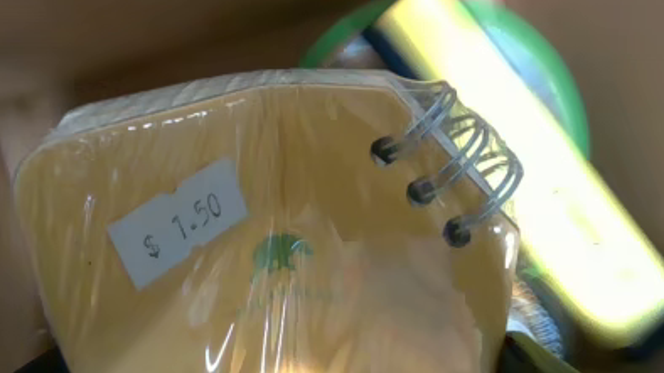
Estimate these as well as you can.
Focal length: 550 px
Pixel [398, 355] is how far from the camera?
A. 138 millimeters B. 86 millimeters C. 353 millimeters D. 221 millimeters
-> B.
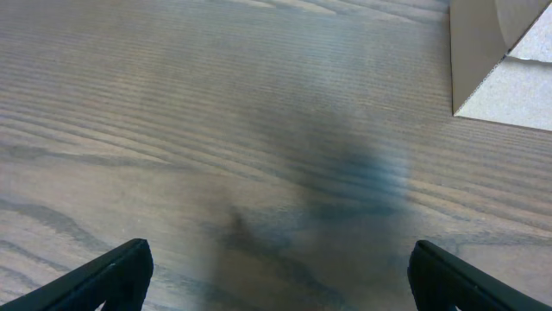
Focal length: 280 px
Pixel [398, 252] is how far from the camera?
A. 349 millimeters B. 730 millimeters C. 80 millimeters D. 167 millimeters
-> D.
